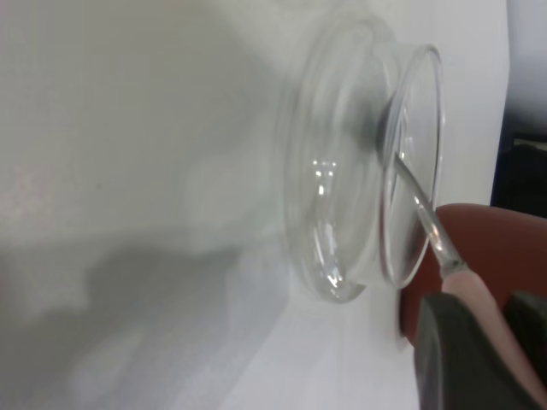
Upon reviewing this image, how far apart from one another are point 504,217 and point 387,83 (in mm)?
120

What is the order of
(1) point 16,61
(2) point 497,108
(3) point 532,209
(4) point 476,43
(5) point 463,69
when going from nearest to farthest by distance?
(1) point 16,61
(5) point 463,69
(4) point 476,43
(2) point 497,108
(3) point 532,209

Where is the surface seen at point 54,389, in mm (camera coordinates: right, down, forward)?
(-34, 27, 80)

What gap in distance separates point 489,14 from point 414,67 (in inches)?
12.66

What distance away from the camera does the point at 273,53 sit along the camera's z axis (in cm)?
12.6

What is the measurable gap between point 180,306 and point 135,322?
0.044ft

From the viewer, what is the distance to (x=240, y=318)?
0.424 feet

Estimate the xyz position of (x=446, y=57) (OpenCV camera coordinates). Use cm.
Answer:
(10.5, -9.7, 33.2)

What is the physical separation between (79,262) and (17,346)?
1.4 cm

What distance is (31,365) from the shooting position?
0.075 m

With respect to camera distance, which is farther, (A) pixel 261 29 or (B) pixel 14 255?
(A) pixel 261 29

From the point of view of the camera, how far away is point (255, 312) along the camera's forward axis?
0.136 meters

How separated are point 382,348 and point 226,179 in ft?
0.617

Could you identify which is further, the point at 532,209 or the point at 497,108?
the point at 532,209

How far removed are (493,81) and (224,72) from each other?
61.4 cm

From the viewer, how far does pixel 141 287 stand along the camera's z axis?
94 millimetres

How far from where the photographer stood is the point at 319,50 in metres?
0.149

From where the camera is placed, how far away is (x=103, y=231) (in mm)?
84

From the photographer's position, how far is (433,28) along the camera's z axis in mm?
287

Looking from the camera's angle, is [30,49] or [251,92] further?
[251,92]

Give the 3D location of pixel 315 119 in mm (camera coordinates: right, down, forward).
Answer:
(11, -27, 154)

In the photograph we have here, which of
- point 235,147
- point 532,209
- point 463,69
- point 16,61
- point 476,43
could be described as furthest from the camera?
point 532,209

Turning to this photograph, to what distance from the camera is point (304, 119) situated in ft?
0.481
